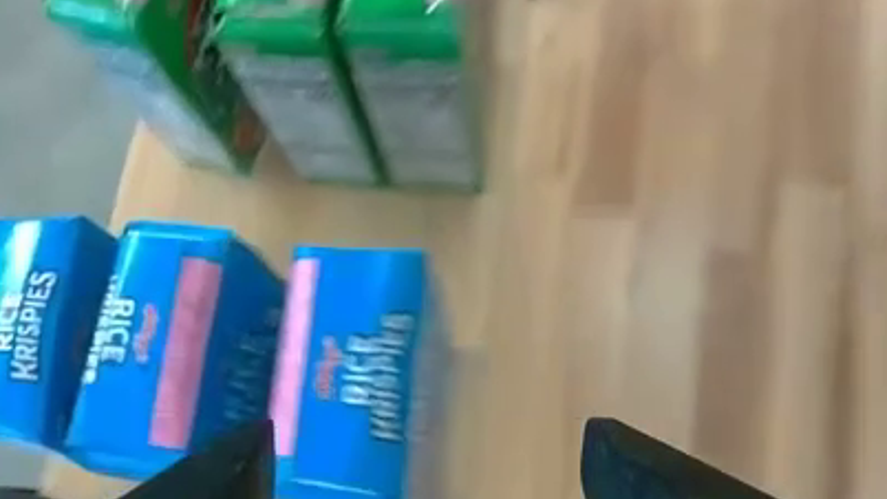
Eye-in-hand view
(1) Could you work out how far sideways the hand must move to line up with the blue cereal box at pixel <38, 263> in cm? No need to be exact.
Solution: 11 centimeters to the left
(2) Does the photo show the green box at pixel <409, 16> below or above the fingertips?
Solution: above
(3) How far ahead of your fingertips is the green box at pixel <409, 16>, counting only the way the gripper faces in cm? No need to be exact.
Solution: 14 centimeters
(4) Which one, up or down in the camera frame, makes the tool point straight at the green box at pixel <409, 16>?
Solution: up
